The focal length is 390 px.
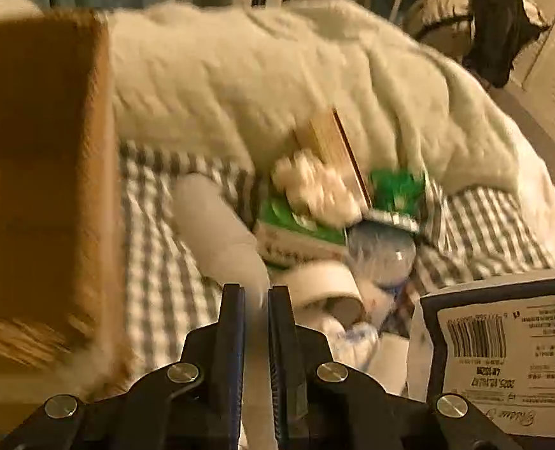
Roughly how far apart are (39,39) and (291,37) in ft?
1.685

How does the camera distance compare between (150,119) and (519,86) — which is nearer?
(150,119)

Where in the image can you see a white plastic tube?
[217, 234]

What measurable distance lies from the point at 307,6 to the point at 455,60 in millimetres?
1224

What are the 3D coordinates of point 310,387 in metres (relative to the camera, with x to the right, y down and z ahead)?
(0.008, 0.036, 0.081)

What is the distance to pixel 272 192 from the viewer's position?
1.209 ft

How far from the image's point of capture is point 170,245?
0.353 meters

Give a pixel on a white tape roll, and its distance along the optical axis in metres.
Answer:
(325, 278), 0.287 metres

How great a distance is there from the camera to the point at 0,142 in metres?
0.302

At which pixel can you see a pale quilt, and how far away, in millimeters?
(300, 68), 424 millimeters

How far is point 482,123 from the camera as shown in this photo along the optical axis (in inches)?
18.07

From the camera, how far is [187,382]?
7.4 centimetres

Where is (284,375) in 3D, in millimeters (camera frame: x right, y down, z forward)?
(2, 34, 84)

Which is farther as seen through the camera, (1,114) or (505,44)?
(505,44)

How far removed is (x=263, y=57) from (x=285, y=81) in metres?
0.038

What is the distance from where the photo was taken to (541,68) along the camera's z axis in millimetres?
2034

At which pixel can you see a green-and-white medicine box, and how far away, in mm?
(300, 237), 308 mm

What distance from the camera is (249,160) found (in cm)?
42.0

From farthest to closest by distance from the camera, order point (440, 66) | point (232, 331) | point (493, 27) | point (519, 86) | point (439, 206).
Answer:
1. point (519, 86)
2. point (493, 27)
3. point (440, 66)
4. point (439, 206)
5. point (232, 331)

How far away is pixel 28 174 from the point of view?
307 millimetres

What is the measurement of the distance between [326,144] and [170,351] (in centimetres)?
22.8
